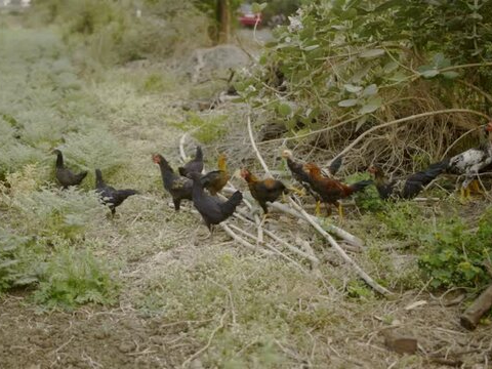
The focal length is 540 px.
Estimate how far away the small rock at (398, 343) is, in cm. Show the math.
Edges: (383, 337), (417, 349)
Real size ≈ 23.2 cm
Size in the image = √((417 − 383)² + (349 − 337)²) = 36 px
Distance = focal length × real size / size in the image = 540 × 23.2 / 36 = 348.0 cm
